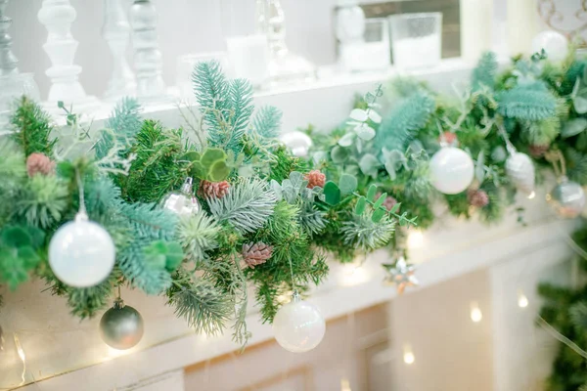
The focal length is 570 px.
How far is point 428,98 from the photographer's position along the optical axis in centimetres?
82

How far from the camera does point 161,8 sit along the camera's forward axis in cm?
96

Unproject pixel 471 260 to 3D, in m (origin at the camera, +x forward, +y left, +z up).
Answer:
(1.12, -0.35, -0.13)

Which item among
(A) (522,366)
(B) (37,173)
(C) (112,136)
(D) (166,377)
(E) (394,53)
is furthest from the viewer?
(A) (522,366)

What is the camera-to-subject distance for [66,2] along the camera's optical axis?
29.3 inches

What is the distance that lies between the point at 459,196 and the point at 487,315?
0.43 metres

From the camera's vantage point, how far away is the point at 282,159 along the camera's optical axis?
0.71 meters

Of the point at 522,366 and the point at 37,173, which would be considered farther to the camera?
the point at 522,366

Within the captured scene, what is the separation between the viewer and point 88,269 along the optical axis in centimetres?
47

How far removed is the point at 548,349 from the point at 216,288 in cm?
100

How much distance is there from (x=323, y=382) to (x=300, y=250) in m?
0.52

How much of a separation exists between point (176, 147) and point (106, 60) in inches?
15.1

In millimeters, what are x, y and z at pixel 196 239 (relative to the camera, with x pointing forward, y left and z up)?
(562, 97, -44)

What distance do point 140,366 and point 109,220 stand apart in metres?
0.31

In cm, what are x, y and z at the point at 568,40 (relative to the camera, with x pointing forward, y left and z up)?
(115, -56, 32)

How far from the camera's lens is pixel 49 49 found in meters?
0.75

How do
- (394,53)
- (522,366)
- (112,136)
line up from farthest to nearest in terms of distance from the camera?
(522,366) > (394,53) > (112,136)

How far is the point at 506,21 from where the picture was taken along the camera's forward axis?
4.25 ft

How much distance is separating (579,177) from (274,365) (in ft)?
2.17

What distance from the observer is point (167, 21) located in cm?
97

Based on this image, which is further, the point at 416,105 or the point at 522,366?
the point at 522,366

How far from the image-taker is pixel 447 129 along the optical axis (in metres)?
0.89

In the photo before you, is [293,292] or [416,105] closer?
[293,292]
